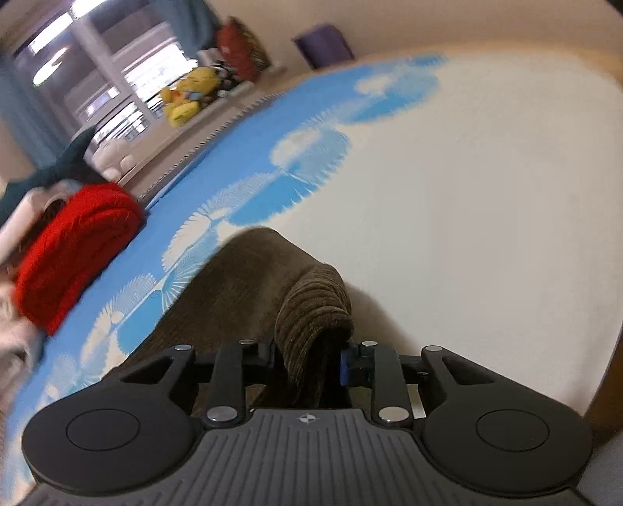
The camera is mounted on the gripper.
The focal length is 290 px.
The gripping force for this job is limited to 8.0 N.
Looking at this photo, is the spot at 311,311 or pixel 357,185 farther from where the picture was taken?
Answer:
Pixel 357,185 is farther.
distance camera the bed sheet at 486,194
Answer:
24.7 centimeters.
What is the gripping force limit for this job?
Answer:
The gripping force limit is 8.0 N.
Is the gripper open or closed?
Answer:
Mostly closed, pinching fabric
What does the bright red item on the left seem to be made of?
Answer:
It seems to be made of knitted yarn.
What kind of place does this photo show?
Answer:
It shows an indoor room with a window and a sill holding soft toys and other items.
